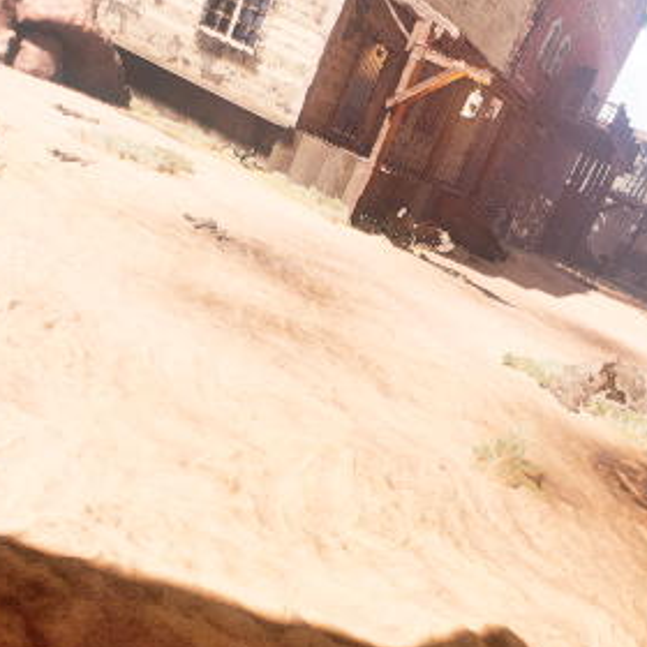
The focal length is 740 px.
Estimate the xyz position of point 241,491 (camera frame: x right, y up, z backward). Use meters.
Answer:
(-0.33, -0.74, -3.33)

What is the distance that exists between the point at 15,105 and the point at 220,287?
5584mm

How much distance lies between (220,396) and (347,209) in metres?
9.37

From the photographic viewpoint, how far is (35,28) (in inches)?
533

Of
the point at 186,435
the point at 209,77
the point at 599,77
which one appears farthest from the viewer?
the point at 599,77

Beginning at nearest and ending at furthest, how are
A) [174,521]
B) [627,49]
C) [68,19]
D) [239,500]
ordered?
[174,521], [239,500], [68,19], [627,49]

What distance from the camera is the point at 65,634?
226 cm

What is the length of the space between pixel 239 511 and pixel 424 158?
1818 cm

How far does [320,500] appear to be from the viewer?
3.52 m

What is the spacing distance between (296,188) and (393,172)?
2.09 metres

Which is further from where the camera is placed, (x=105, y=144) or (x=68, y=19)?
(x=68, y=19)

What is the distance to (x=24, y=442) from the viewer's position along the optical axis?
308 cm

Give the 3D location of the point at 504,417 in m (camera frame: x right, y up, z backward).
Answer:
(1.49, -0.76, -5.80)

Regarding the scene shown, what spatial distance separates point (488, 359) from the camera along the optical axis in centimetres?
771

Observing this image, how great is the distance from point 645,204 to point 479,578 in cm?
3908

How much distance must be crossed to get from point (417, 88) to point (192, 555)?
10124mm

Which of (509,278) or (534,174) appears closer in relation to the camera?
(509,278)

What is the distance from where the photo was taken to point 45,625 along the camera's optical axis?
226cm

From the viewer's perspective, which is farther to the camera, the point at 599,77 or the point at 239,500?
the point at 599,77

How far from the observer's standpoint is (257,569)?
112 inches

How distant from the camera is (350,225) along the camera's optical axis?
12465mm

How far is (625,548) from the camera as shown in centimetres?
424

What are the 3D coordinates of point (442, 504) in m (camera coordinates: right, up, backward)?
(0.65, -0.98, -3.89)
